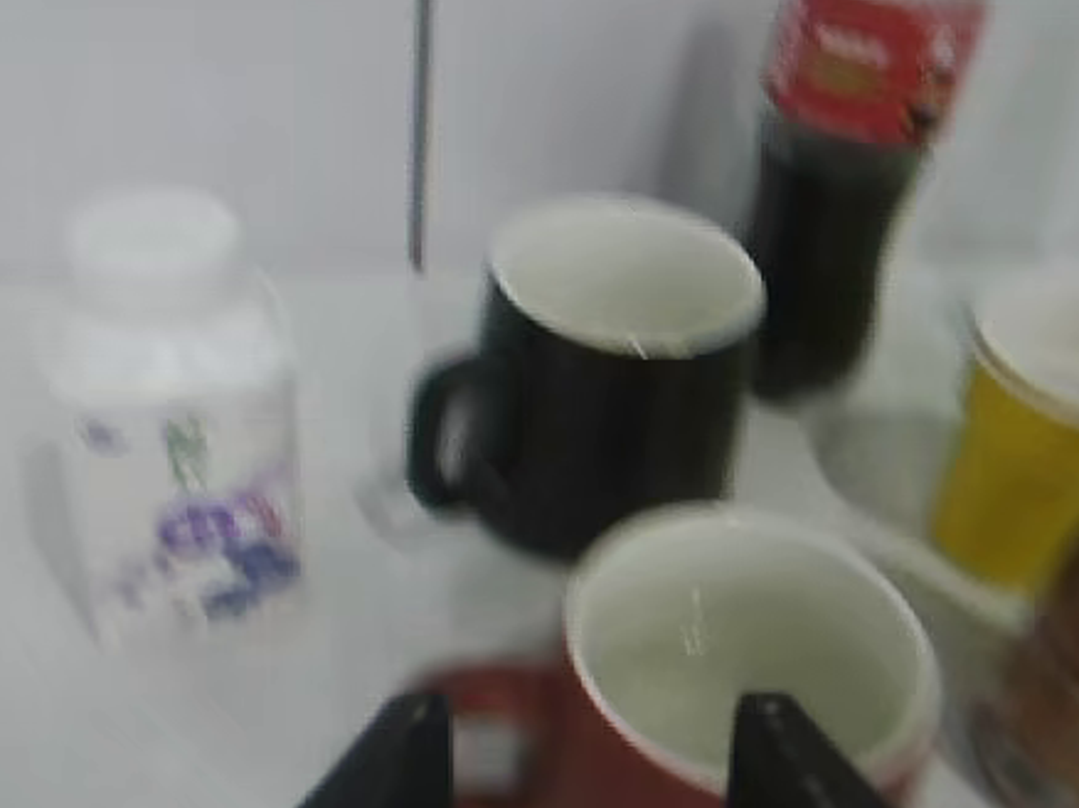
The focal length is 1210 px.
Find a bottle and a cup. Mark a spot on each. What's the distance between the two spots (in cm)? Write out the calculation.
Bottle: at (171, 360), depth ≈ 28.1 cm
Cup: at (592, 412), depth ≈ 33.8 cm
Gap in the image plane ≈ 9.9 cm
Depth gap = 33.8 - 28.1 = 5.7 cm
Total distance = √(gap in the image plane² + depth gap²) = √(9.9² + 5.7²) = 11.4 cm
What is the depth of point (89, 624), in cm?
34.1
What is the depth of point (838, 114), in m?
0.385
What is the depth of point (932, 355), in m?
0.496
